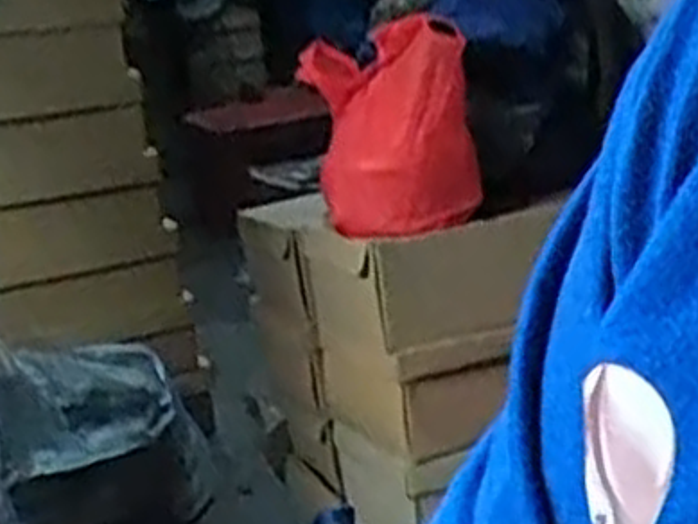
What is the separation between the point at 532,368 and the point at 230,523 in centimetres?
146.3

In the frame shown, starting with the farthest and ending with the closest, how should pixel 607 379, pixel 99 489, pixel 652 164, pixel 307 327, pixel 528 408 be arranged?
pixel 99 489
pixel 307 327
pixel 528 408
pixel 652 164
pixel 607 379

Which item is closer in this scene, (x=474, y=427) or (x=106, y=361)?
(x=474, y=427)

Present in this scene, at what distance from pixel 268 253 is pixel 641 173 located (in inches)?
42.50

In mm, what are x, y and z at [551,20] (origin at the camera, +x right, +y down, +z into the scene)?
(195, -232, 1209)

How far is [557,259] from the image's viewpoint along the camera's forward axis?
0.307 m

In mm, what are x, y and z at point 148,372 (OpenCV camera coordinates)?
(-265, 147, 1697)

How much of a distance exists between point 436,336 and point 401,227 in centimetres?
10.6

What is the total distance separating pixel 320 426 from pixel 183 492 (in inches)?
18.75

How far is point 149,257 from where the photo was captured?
2116mm

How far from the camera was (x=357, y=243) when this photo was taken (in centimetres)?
112.1

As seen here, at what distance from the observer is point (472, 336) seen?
3.827 feet

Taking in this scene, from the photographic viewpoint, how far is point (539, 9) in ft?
3.962

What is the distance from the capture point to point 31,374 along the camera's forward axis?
1698mm

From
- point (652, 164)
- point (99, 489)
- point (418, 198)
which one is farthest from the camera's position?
point (99, 489)

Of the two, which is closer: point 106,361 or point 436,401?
point 436,401

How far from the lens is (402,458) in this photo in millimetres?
1125

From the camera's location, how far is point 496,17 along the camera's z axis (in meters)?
1.173

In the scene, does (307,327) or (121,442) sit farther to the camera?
(121,442)

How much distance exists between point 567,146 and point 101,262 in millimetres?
1003

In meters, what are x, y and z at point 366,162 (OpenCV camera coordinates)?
(0.016, -0.088, 1.118)

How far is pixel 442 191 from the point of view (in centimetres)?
111.9

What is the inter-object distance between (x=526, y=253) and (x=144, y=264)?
102.7 cm
